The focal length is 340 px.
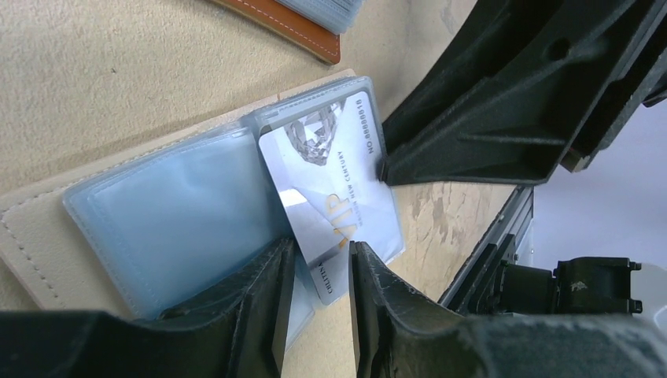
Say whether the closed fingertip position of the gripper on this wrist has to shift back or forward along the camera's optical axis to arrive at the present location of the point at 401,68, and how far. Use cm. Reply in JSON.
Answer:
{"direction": "forward", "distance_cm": 8.7}

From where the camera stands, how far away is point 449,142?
0.149m

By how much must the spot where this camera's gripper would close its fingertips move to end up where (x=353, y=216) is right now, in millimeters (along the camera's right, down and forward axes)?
(15, -12, 15)

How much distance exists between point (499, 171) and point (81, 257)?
169 mm

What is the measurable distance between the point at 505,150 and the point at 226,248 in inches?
5.29

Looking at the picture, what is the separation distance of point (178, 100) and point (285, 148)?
0.040 meters

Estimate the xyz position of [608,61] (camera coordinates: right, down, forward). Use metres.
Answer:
(0.106, -0.050, 0.131)

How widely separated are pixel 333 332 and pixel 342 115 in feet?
0.396

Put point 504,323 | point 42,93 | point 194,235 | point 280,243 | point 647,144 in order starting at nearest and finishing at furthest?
point 504,323
point 42,93
point 194,235
point 280,243
point 647,144

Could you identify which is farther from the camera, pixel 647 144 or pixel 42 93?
pixel 647 144

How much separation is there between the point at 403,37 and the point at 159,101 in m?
0.181

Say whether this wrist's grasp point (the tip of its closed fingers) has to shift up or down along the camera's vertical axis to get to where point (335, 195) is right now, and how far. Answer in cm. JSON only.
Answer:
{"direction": "up", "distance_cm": 2.2}

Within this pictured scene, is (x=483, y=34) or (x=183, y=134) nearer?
(x=183, y=134)

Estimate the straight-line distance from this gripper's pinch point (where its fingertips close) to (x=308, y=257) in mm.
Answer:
7

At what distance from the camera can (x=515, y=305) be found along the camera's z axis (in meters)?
0.427

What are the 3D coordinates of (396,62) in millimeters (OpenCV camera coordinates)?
(39, -86, 229)

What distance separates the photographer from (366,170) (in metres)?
0.164

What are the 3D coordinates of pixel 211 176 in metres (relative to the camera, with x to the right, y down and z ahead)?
(-0.043, -0.005, 0.115)

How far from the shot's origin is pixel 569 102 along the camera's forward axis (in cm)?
14.7

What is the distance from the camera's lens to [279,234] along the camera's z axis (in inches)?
5.55

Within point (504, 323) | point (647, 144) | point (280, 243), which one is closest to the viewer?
point (504, 323)

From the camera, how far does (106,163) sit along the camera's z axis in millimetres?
98

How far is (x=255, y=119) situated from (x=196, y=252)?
0.052 metres

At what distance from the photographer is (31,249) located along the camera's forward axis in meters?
0.086

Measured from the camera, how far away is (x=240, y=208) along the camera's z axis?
124mm

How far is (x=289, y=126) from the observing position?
13.2cm

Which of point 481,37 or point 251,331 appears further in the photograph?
point 481,37
